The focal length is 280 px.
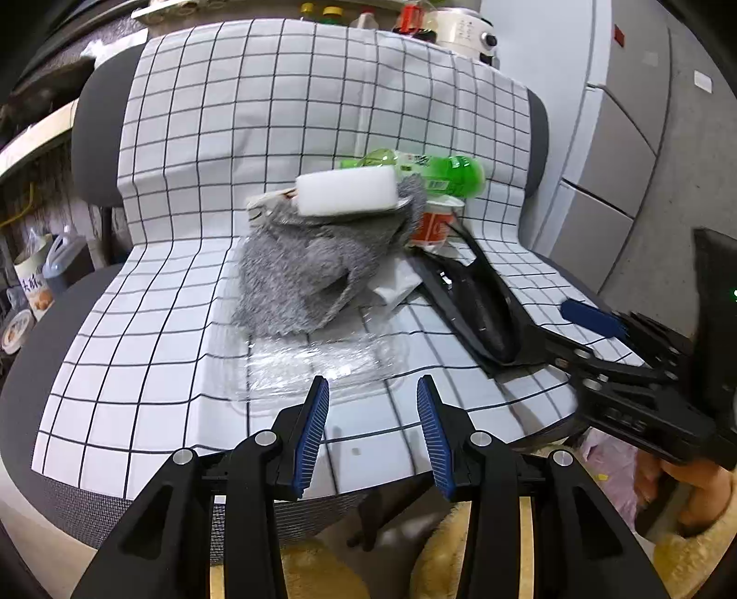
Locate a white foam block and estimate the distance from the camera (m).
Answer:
(348, 194), 0.177 m

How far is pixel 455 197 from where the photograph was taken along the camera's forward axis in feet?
1.270

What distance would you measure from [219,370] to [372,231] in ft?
0.517

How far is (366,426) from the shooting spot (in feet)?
0.544

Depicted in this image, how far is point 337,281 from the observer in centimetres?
20.4

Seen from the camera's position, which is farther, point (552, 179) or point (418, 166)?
point (552, 179)

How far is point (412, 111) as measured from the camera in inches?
13.52

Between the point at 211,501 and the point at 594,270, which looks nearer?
the point at 211,501

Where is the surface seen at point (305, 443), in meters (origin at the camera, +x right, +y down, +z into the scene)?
(-0.020, 0.040, 0.080)

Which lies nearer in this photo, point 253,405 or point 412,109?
point 253,405

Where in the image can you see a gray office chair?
(92,115)

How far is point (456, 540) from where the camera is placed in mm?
191

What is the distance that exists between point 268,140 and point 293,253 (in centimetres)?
20.9

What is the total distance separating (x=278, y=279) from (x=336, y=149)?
24.0 centimetres

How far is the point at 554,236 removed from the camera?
0.558m

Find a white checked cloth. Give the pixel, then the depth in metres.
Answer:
(276, 92), 0.266 metres

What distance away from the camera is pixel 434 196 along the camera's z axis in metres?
0.367

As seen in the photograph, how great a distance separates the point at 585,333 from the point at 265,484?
0.388 metres

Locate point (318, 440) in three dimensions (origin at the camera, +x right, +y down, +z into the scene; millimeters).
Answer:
(-19, 47, 96)

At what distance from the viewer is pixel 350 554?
1.368 ft

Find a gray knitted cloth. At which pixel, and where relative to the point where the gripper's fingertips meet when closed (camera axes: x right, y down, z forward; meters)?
[303,272], offset (-0.043, -0.061, 0.048)

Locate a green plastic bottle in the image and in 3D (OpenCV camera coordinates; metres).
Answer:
[441,173], at (0.097, -0.194, 0.349)

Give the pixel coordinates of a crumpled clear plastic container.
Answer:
(322,360)
